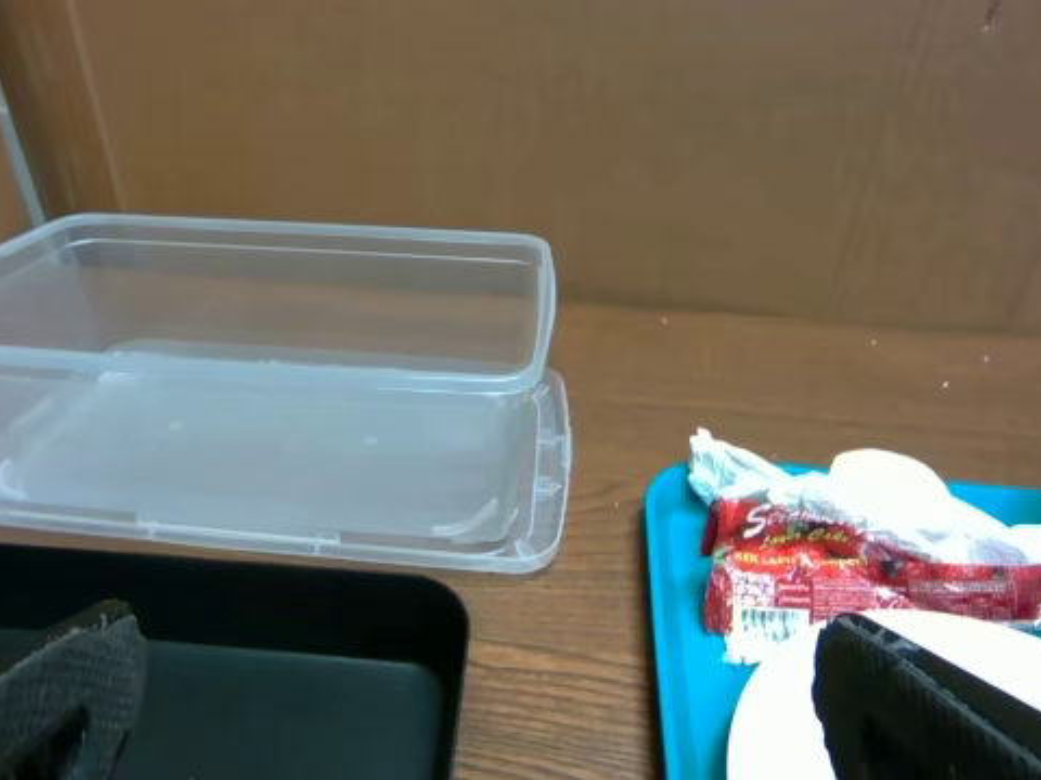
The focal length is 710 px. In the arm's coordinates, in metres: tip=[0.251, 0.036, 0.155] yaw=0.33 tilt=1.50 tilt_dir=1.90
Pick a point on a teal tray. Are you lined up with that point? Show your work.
Teal tray: at (701, 681)
Where the gripper would land if lowered straight down: below the image
Gap right in the image ≈ 0.093 m
Gap up in the image ≈ 0.119 m
Image right, in the arm's axes = (cos(yaw), sin(yaw)) = (cos(0.33), sin(0.33)) = (0.946, 0.324)
Image up, in the arm's axes = (-sin(yaw), cos(yaw)) = (-0.324, 0.946)
Move = gap right × image right + gap up × image up = 0.093 × (0.946, 0.324) + 0.119 × (-0.324, 0.946) = (0.049, 0.143) m
Goal = tip + move = (0.251, 0.036) + (0.049, 0.143) = (0.300, 0.179) m
Length of the move = √(0.049² + 0.143²) = 0.151 m
Lined up (within 0.02 m)? 0.151 ≥ 0.02, so no
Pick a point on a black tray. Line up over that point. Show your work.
Black tray: at (304, 657)
Where the gripper would land if lowered straight down: below the image
Gap right in the image ≈ -0.067 m
Gap up in the image ≈ 0.128 m
Image right, in the arm's axes = (cos(yaw), sin(yaw)) = (cos(0.33), sin(0.33)) = (0.946, 0.324)
Image up, in the arm's axes = (-sin(yaw), cos(yaw)) = (-0.324, 0.946)
Move = gap right × image right + gap up × image up = -0.067 × (0.946, 0.324) + 0.128 × (-0.324, 0.946) = (-0.105, 0.099) m
Goal = tip + move = (0.251, 0.036) + (-0.105, 0.099) = (0.146, 0.135) m
Length of the move = √((-0.105)² + 0.099²) = 0.144 m
Lined up before the move (within 0.02 m)? 0.144 ≥ 0.02, so no
